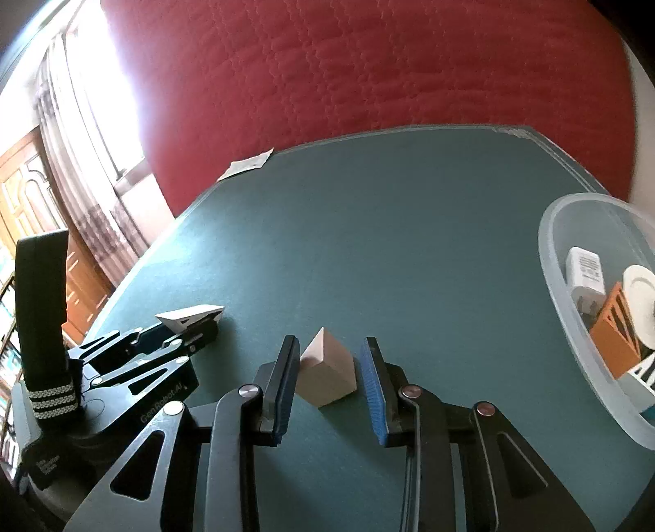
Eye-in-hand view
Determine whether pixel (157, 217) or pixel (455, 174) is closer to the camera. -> pixel (455, 174)
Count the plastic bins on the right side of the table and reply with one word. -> One
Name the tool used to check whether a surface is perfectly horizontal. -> A spirit level
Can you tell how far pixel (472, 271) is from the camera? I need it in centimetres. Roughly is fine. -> 16
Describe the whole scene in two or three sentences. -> A dark green tabletop fills the middle of the view, with black gripper jaws at the bottom edge and a small pale block between their tips. A translucent bin holding white and orange-brown items sits on the right, and another black mechanical device is on the left. Behind the table are a large red quilted surface, a bright window with a curtain, and a wooden door.
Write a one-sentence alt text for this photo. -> A robot gripper's black jaws reach toward a small pale block on a dark green table, with a bin of objects to the right.
